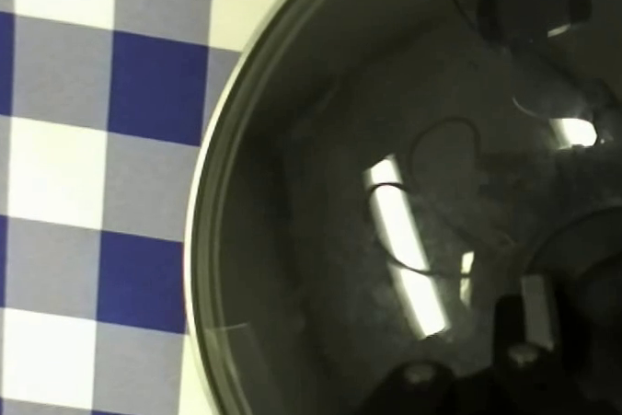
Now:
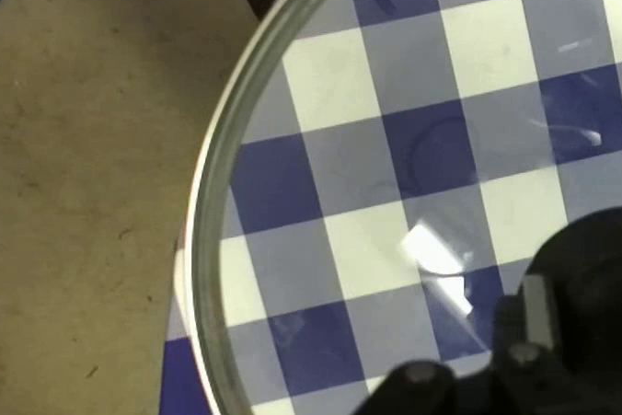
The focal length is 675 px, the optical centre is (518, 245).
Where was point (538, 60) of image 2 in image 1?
out of view
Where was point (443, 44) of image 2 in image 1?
out of view
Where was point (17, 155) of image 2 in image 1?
out of view
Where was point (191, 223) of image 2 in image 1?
moved
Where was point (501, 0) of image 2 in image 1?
out of view
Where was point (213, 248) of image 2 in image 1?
moved
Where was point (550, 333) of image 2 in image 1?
on the gripper
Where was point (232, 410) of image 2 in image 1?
moved
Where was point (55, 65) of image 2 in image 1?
out of view
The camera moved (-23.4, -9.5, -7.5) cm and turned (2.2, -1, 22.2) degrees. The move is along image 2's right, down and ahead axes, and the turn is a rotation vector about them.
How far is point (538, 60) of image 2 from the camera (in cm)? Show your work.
Same point in image 1: out of view, so can't triangulate
Depth by eye: about 34.0 cm
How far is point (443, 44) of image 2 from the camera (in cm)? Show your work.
Same point in image 1: out of view, so can't triangulate
Depth by eye: about 33.7 cm
